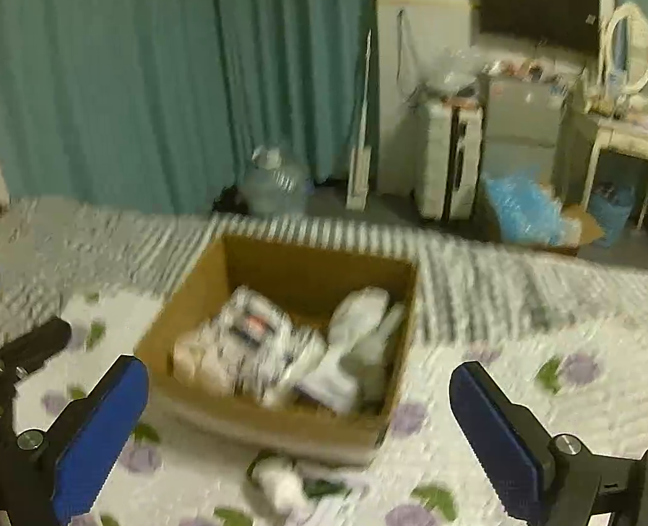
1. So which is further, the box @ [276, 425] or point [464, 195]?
Point [464, 195].
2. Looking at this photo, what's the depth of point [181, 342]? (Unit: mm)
331 mm.
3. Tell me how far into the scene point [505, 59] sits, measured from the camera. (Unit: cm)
167.0 cm.
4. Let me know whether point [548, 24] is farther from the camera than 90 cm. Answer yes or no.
Yes.
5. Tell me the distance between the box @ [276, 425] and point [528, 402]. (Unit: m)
0.249 m.
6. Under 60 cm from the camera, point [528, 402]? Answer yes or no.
Yes.
